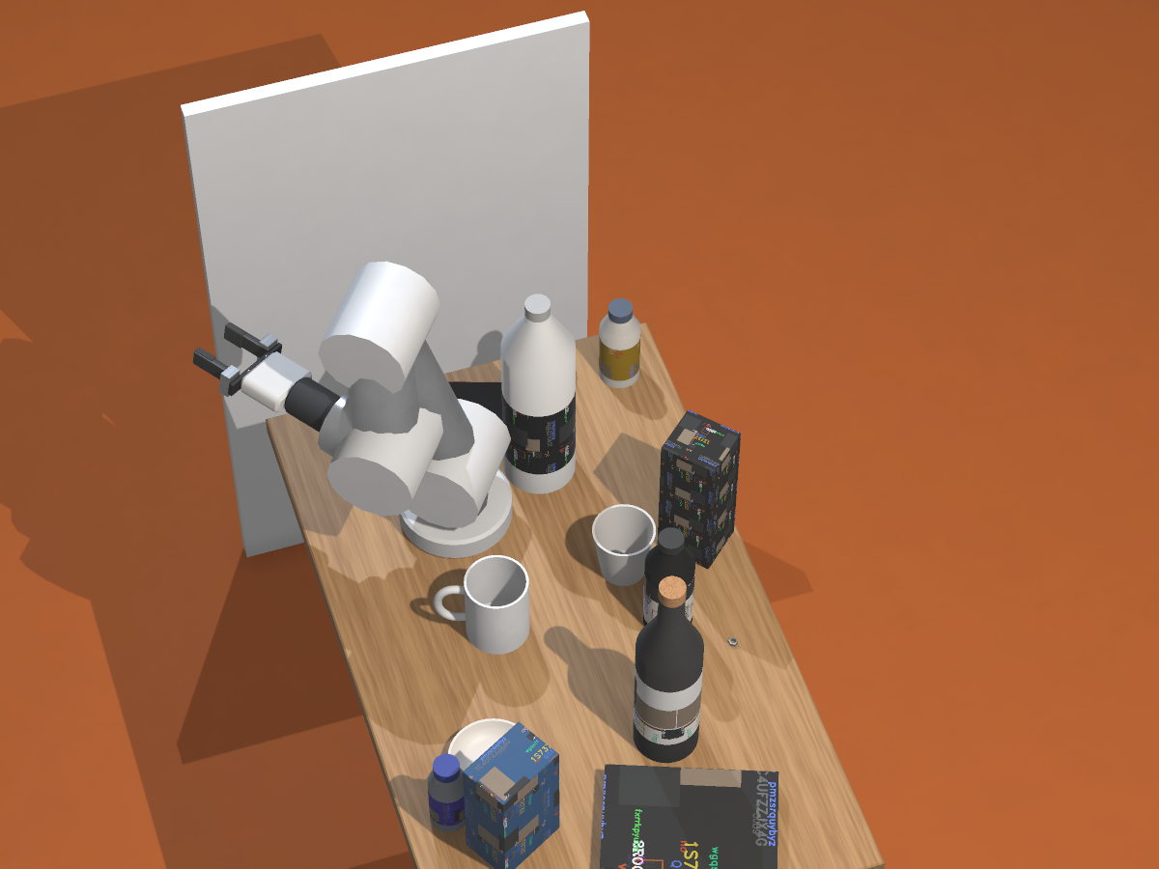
Q1. Next, the distance between the mug near (492, 603) and the bottle near (667, 679).
A1. roughly 0.34 meters

Q2. Quick one: depth of the spot at pixel (885, 793)?
A2. That's 4.35 meters.

Q3. Along the viewing direction, how far away is the mug near (492, 603)?
A3. Estimated at 3.74 meters.

Q4. From this vantage point, how far off is the cup near (623, 543)?
A4. That's 3.78 meters.

Q5. Please compute the straight-line distance between the cup near (623, 543) and the box near (512, 798).
A5. ~0.48 meters

Q6. How far does the camera sit from the bottle near (667, 679)?
A6. Approximately 3.47 meters.

Q7. What's the distance between the spot at pixel (885, 793) and the spot at pixel (563, 638)?
A7. It comes to 0.81 meters.

Q8. For this image, determine the depth of the box near (512, 798).
A8. It's roughly 3.40 meters from the lens.

